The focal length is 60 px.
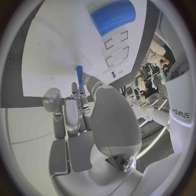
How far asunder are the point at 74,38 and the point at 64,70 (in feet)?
0.247

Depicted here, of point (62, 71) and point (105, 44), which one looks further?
point (62, 71)

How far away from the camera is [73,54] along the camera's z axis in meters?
0.101

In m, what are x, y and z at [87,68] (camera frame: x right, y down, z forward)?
(-0.026, -0.071, 0.157)

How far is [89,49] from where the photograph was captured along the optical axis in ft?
0.343

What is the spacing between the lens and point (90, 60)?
13.3cm

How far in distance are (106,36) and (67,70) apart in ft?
0.382

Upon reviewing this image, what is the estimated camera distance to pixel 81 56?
113mm

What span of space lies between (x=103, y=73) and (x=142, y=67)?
8.096 feet

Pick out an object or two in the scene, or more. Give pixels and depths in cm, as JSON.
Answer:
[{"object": "small blue peg", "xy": [79, 75], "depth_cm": 12.3}]

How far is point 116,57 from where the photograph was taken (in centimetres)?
13.0

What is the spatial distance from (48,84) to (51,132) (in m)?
1.059

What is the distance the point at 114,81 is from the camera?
0.352 m

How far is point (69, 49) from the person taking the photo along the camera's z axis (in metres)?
0.086

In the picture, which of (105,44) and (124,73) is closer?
(105,44)

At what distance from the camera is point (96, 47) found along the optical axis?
10.6cm

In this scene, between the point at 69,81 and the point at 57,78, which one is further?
the point at 69,81

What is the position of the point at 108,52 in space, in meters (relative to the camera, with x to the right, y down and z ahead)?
(0.031, -0.087, 0.115)
